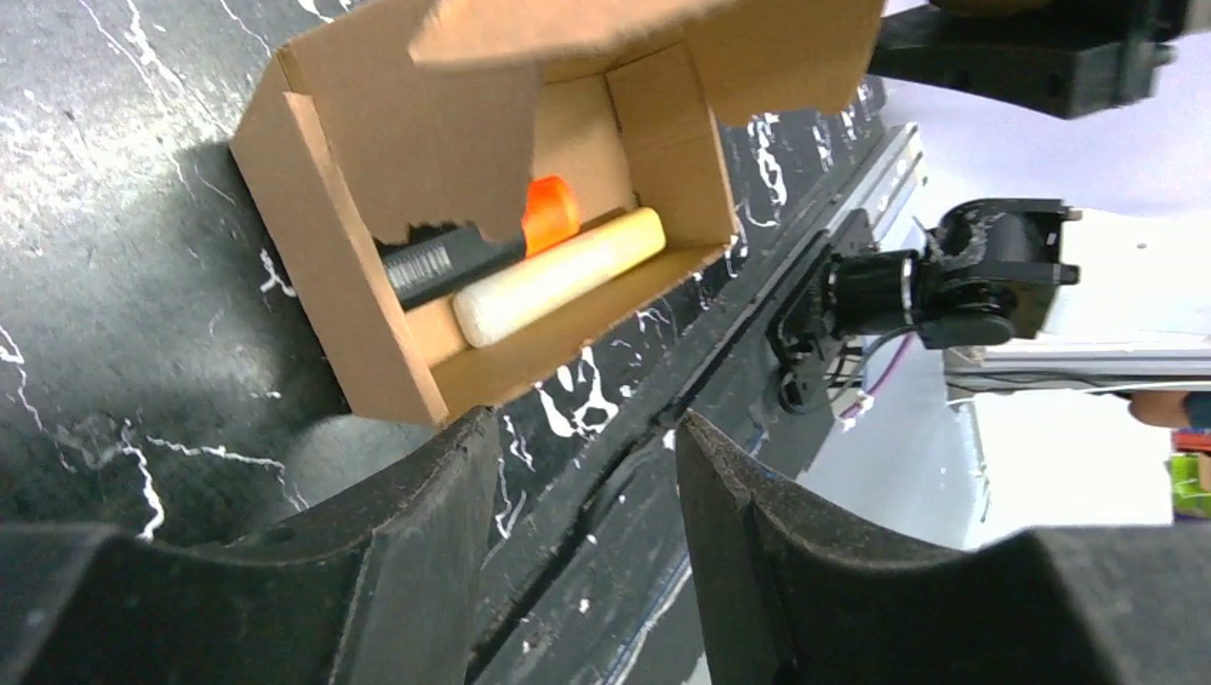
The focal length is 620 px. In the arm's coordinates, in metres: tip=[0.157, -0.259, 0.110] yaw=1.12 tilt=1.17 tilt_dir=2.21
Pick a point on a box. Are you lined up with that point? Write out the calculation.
Box: at (577, 89)
Spot straight below the gripper: (383, 413)
Offset right in the image ≈ 0.087 m
Offset up in the image ≈ 0.146 m
Image right, in the arm's axes = (cos(yaw), sin(yaw)) = (cos(1.12), sin(1.12)) = (0.436, 0.900)
Image up, in the arm's axes = (-sin(yaw), cos(yaw)) = (-0.900, 0.436)
Move = offset right × image right + offset up × image up = 0.087 × (0.436, 0.900) + 0.146 × (-0.900, 0.436) = (-0.093, 0.142) m
Target = tip + move = (0.157, -0.259) + (-0.093, 0.142) = (0.064, -0.117) m
Length of the move = √((-0.093)² + 0.142²) = 0.170 m
Lined up (within 0.02 m)? 0.170 ≥ 0.02, so no
